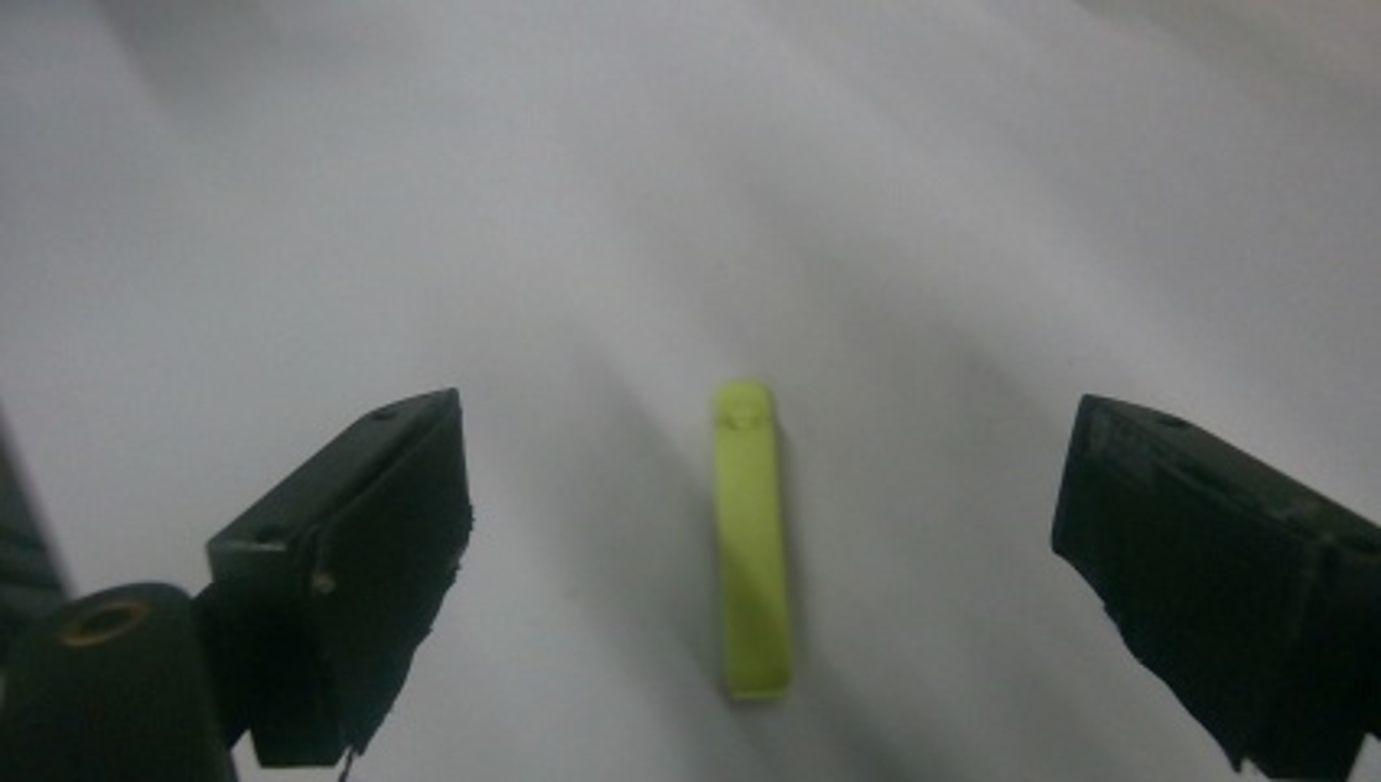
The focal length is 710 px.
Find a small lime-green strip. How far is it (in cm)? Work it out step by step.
Location: (750, 539)
Edges: (741, 382), (761, 700)
Size in the image = √((761 - 741)² + (700 - 382)²) = 319 px
Actual size ≈ 6.7 cm
Distance from the camera = focal length × actual size / size in the image = 710 × 6.7 / 319 = 14.9 cm
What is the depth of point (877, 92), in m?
0.189
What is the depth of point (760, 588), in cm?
14.5
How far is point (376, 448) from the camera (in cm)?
7.6
